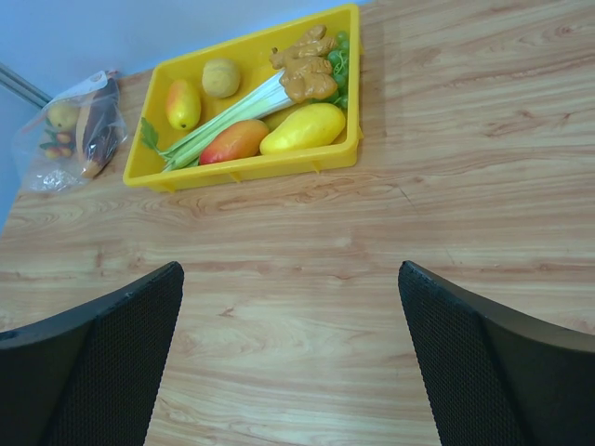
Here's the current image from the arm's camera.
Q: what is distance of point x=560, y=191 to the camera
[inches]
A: 15 in.
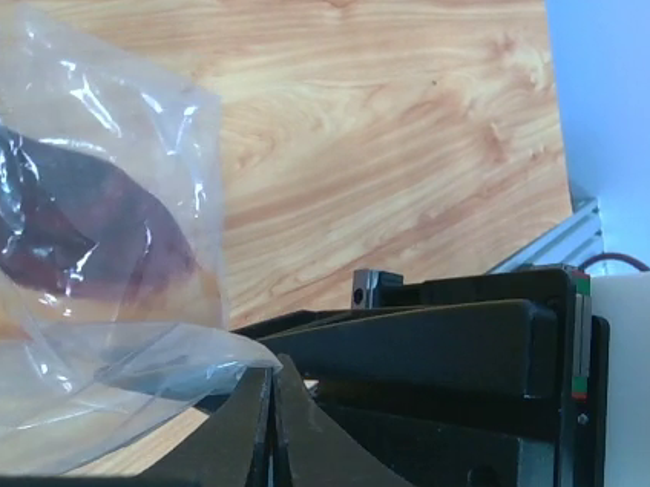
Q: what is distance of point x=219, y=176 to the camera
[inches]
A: 14 in.
